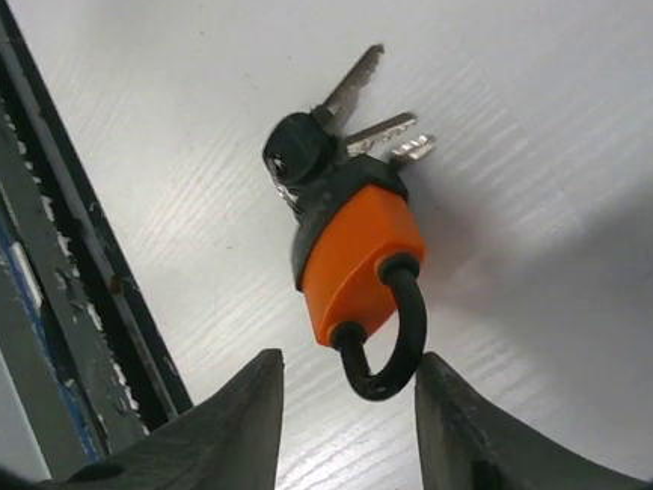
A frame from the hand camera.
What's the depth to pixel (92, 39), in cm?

29.3

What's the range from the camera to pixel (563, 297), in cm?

15.7

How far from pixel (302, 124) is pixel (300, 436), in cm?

11.8

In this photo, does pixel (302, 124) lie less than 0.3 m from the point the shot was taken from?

Yes.

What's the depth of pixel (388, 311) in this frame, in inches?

6.5

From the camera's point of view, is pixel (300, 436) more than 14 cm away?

Yes.

